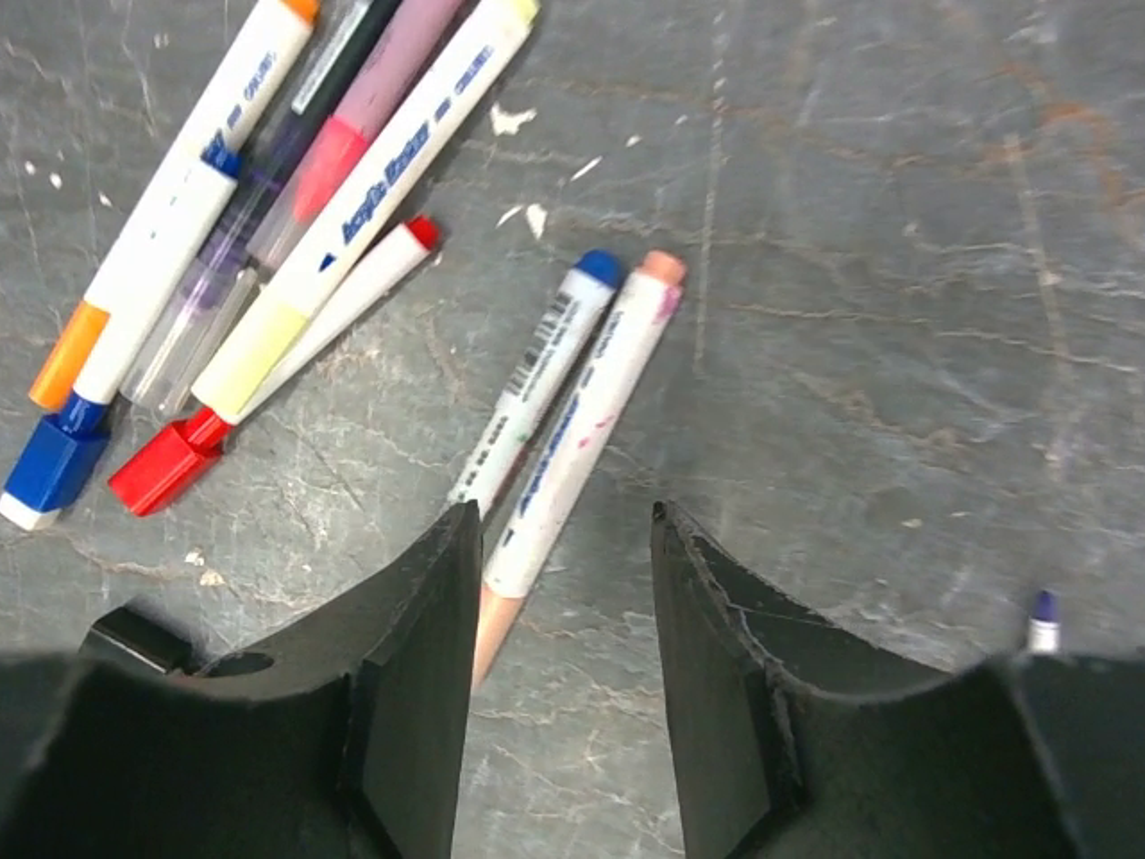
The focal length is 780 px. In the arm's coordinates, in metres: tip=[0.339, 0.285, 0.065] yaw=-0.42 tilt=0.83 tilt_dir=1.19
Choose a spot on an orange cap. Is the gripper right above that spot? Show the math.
Orange cap: pixel (72, 355)
Spot straight below the gripper: (575, 487)
Offset right in the picture ≈ -0.124 m
Offset up in the picture ≈ 0.033 m
Picture right, in the arm's axes = (cos(yaw), sin(yaw)) = (cos(-0.42), sin(-0.42)) = (0.913, -0.408)
Picture up, in the arm's axes = (-sin(yaw), cos(yaw)) = (0.408, 0.913)
Move = offset right * picture right + offset up * picture up = -0.124 * (0.913, -0.408) + 0.033 * (0.408, 0.913) = (-0.100, 0.081) m
New position = tip + move = (0.339, 0.285) + (-0.100, 0.081) = (0.239, 0.366) m
Distance to move = sqrt((-0.100)^2 + 0.081^2) = 0.129 m
Lined up (within 0.02 m)? 0.129 >= 0.02, so no
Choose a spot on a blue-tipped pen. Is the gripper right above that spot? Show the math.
Blue-tipped pen: pixel (537, 385)
Spot straight below the gripper: (575, 487)
Offset right in the picture ≈ -0.009 m
Offset up in the picture ≈ 0.025 m
Picture right, in the arm's axes = (cos(yaw), sin(yaw)) = (cos(-0.42), sin(-0.42)) = (0.913, -0.408)
Picture up, in the arm's axes = (-sin(yaw), cos(yaw)) = (0.408, 0.913)
Move = offset right * picture right + offset up * picture up = -0.009 * (0.913, -0.408) + 0.025 * (0.408, 0.913) = (0.002, 0.026) m
New position = tip + move = (0.339, 0.285) + (0.002, 0.026) = (0.341, 0.311) m
Distance to move = sqrt(0.002^2 + 0.026^2) = 0.026 m
Lined up (within 0.02 m)? 0.026 >= 0.02, so no
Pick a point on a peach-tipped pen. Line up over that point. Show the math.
Peach-tipped pen: pixel (580, 430)
Spot straight below the gripper: (575, 487)
Offset right in the picture ≈ 0.001 m
Offset up in the picture ≈ 0.014 m
Picture right, in the arm's axes = (cos(yaw), sin(yaw)) = (cos(-0.42), sin(-0.42)) = (0.913, -0.408)
Picture up, in the arm's axes = (-sin(yaw), cos(yaw)) = (0.408, 0.913)
Move = offset right * picture right + offset up * picture up = 0.001 * (0.913, -0.408) + 0.014 * (0.408, 0.913) = (0.007, 0.012) m
New position = tip + move = (0.339, 0.285) + (0.007, 0.012) = (0.346, 0.297) m
Distance to move = sqrt(0.007^2 + 0.012^2) = 0.014 m
Lined up before moving (within 0.02 m)? 0.014 < 0.02, so yes
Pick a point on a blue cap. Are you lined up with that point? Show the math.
Blue cap: pixel (50, 462)
Spot straight below the gripper: (575, 487)
Offset right in the picture ≈ -0.132 m
Offset up in the picture ≈ 0.006 m
Picture right, in the arm's axes = (cos(yaw), sin(yaw)) = (cos(-0.42), sin(-0.42)) = (0.913, -0.408)
Picture up, in the arm's axes = (-sin(yaw), cos(yaw)) = (0.408, 0.913)
Move = offset right * picture right + offset up * picture up = -0.132 * (0.913, -0.408) + 0.006 * (0.408, 0.913) = (-0.118, 0.059) m
New position = tip + move = (0.339, 0.285) + (-0.118, 0.059) = (0.221, 0.344) m
Distance to move = sqrt((-0.118)^2 + 0.059^2) = 0.132 m
Lined up (within 0.02 m)? 0.132 >= 0.02, so no
